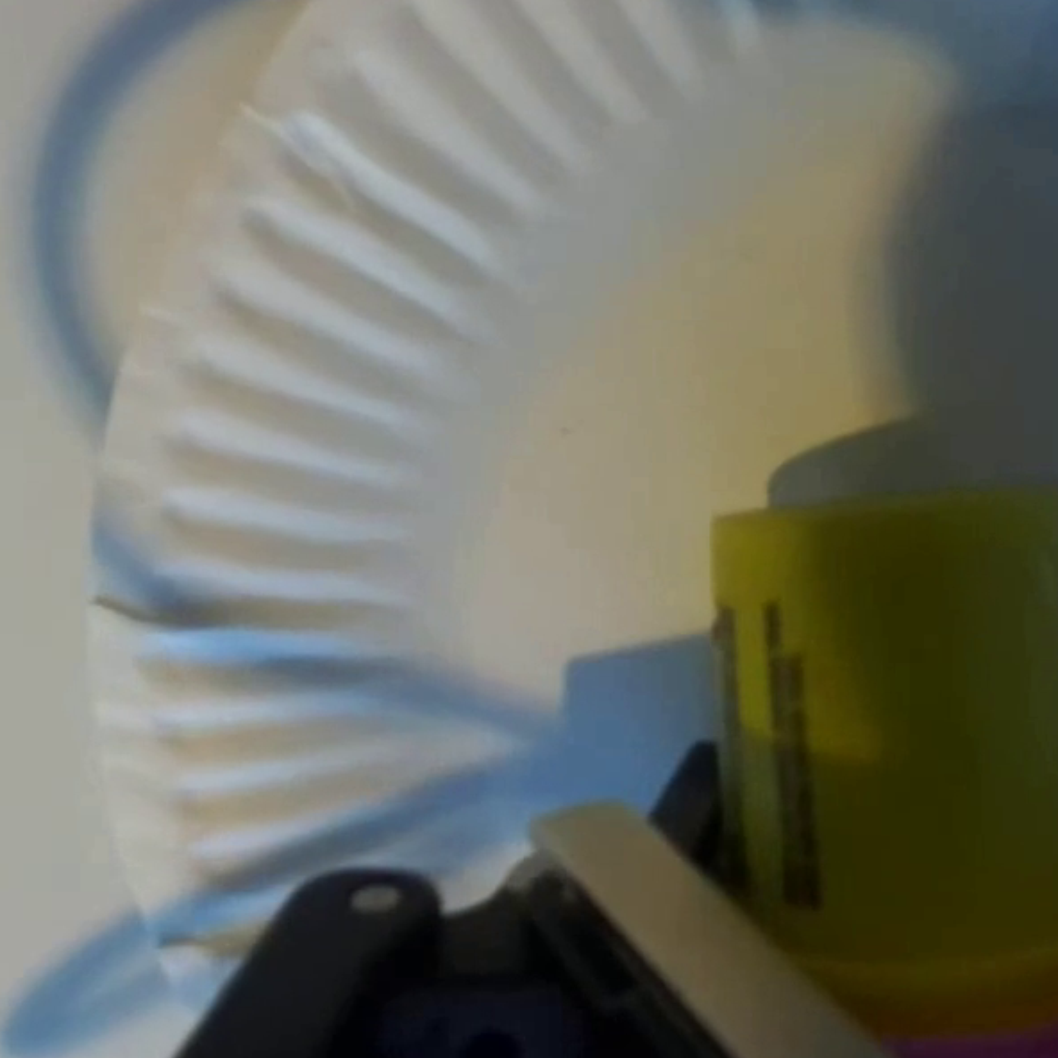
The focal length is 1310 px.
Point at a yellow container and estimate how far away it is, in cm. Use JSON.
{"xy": [917, 867], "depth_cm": 12.3}
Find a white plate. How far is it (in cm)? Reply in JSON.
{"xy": [640, 229], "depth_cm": 14.4}
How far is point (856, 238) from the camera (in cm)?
14.3
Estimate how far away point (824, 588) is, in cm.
12.8
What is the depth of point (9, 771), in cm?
18.1
